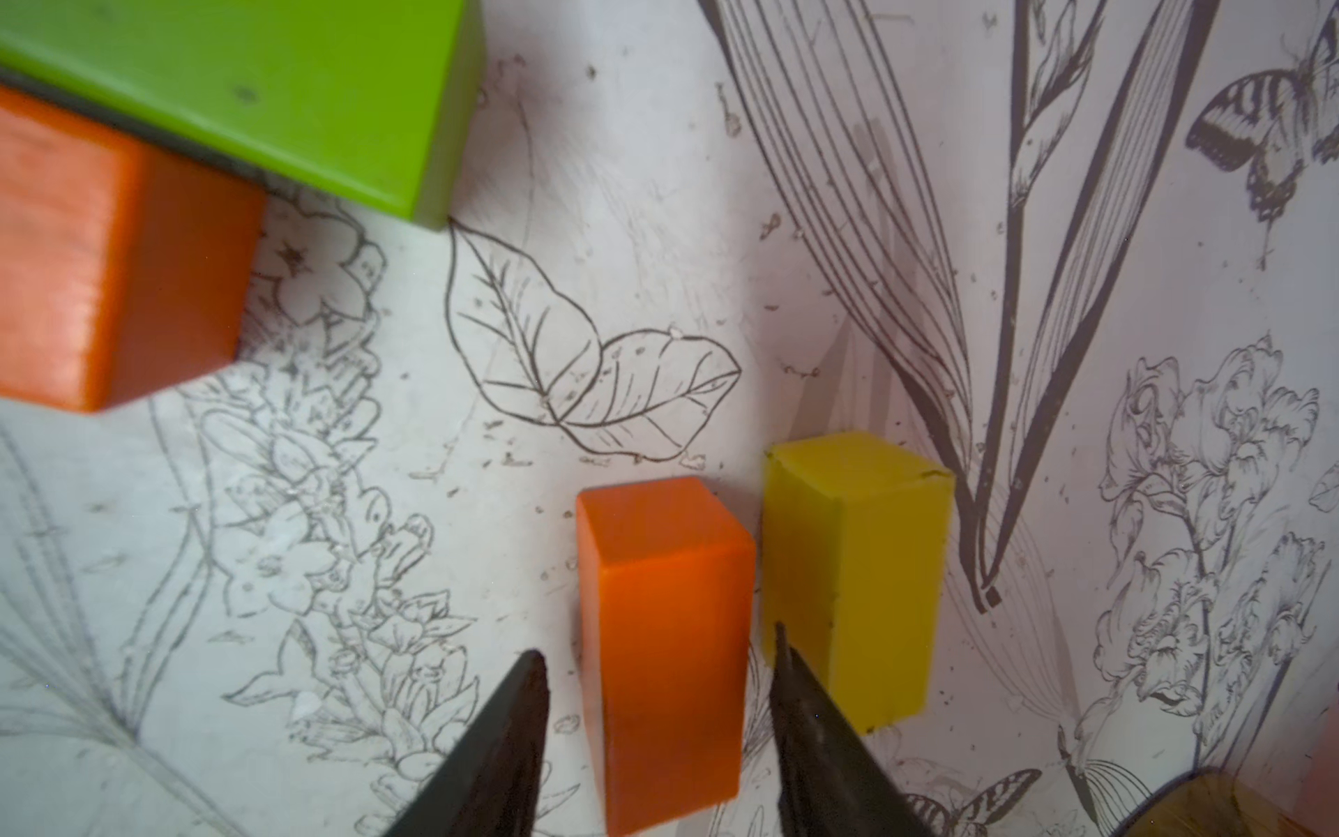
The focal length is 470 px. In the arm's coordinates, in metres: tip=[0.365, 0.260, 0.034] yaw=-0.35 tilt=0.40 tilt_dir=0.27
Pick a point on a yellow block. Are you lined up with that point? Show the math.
Yellow block: at (858, 501)
Going straight down, the gripper lands at: (661, 678)
Gap right in the picture ≈ 0.037 m
Gap up in the picture ≈ 0.035 m
Picture right, in the arm's axes = (cos(yaw), sin(yaw)) = (cos(-0.35), sin(-0.35)) = (0.939, -0.343)
Picture up, in the arm's axes = (-sin(yaw), cos(yaw)) = (0.343, 0.939)
Move = gap right × picture right + gap up × picture up = 0.037 × (0.939, -0.343) + 0.035 × (0.343, 0.939) = (0.047, 0.020) m
Target = tip + move = (0.365, 0.260) + (0.047, 0.020) = (0.412, 0.280) m
Distance to move = √(0.047² + 0.020²) = 0.051 m
Lined up (within 0.02 m)? 0.051 ≥ 0.02, so no
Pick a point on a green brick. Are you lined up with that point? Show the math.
Green brick: at (332, 91)
Going straight down, the gripper lands at: (661, 678)
Gap right in the picture ≈ -0.044 m
Gap up in the picture ≈ 0.091 m
Picture right, in the arm's axes = (cos(yaw), sin(yaw)) = (cos(-0.35), sin(-0.35)) = (0.939, -0.343)
Picture up, in the arm's axes = (-sin(yaw), cos(yaw)) = (0.343, 0.939)
Move = gap right × picture right + gap up × picture up = -0.044 × (0.939, -0.343) + 0.091 × (0.343, 0.939) = (-0.010, 0.101) m
Target = tip + move = (0.365, 0.260) + (-0.010, 0.101) = (0.355, 0.361) m
Distance to move = √((-0.010)² + 0.101²) = 0.101 m
Lined up (within 0.02 m)? 0.101 ≥ 0.02, so no
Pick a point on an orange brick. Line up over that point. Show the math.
Orange brick: at (127, 228)
Going straight down, the gripper lands at: (661, 678)
Gap right in the picture ≈ -0.065 m
Gap up in the picture ≈ 0.077 m
Picture right, in the arm's axes = (cos(yaw), sin(yaw)) = (cos(-0.35), sin(-0.35)) = (0.939, -0.343)
Picture up, in the arm's axes = (-sin(yaw), cos(yaw)) = (0.343, 0.939)
Move = gap right × picture right + gap up × picture up = -0.065 × (0.939, -0.343) + 0.077 × (0.343, 0.939) = (-0.035, 0.095) m
Target = tip + move = (0.365, 0.260) + (-0.035, 0.095) = (0.330, 0.355) m
Distance to move = √((-0.035)² + 0.095²) = 0.101 m
Lined up before moving (within 0.02 m)? 0.101 ≥ 0.02, so no
